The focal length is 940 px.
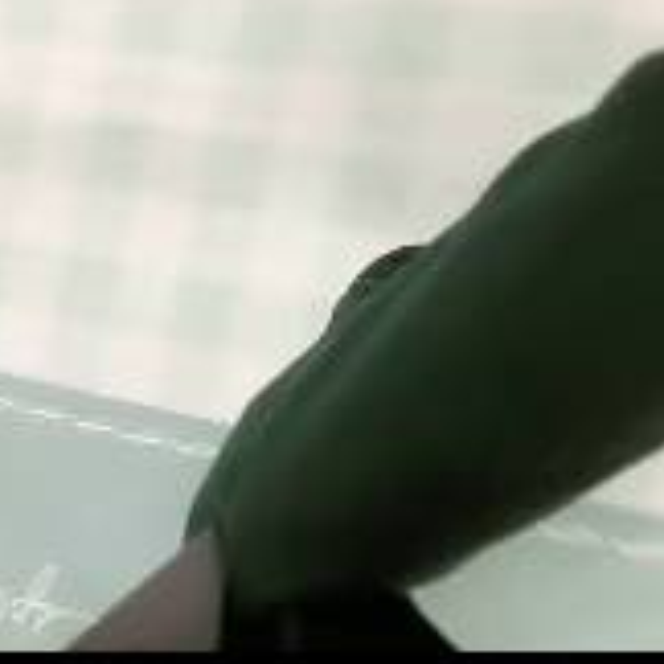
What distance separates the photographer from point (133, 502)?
548 mm

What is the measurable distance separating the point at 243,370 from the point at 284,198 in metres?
0.10

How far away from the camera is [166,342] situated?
1.778ft

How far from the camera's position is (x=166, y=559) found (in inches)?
21.39

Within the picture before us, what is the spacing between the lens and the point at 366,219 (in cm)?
50.9

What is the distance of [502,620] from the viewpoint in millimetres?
494

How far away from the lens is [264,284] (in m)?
0.53

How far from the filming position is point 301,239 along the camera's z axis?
0.52m

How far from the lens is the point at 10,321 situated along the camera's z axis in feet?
1.87

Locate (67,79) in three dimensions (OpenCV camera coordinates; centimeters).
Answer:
(-15.9, -15.2, 56.0)

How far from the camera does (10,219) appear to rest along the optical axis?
571mm

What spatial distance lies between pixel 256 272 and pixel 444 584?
197 mm

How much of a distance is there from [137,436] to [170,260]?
10.6 centimetres

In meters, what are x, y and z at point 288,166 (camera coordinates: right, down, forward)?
(-0.024, -0.092, 0.522)

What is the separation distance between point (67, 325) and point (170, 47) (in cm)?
17.5

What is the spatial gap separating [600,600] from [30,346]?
35.4 centimetres

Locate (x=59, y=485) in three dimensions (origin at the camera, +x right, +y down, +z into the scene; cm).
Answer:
(-16.7, 9.4, 56.2)

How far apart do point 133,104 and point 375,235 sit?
0.546 feet
